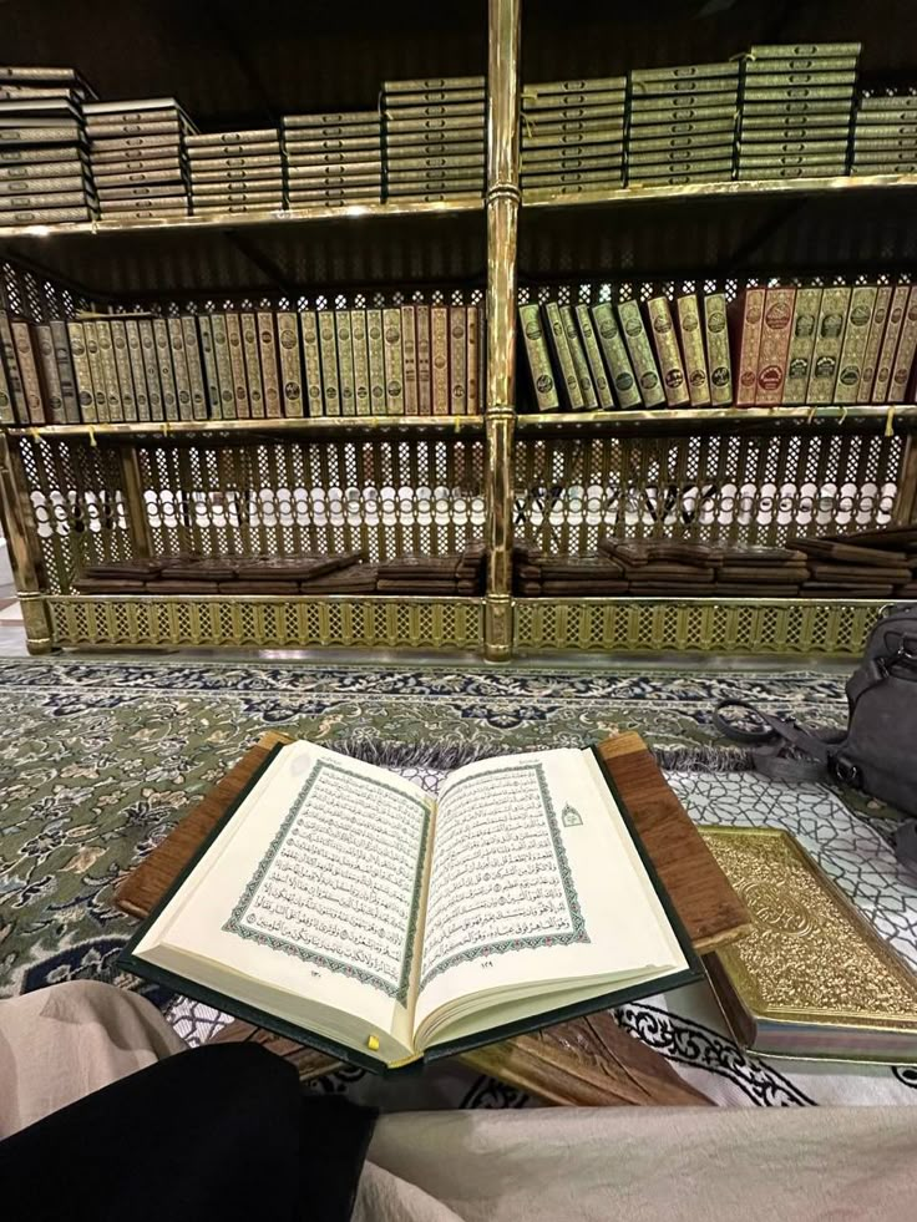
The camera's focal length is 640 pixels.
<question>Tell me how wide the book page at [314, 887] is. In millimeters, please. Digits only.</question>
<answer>153</answer>
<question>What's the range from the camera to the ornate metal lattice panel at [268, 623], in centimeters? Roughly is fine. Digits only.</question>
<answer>126</answer>
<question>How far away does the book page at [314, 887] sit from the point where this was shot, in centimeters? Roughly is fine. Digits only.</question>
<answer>45</answer>
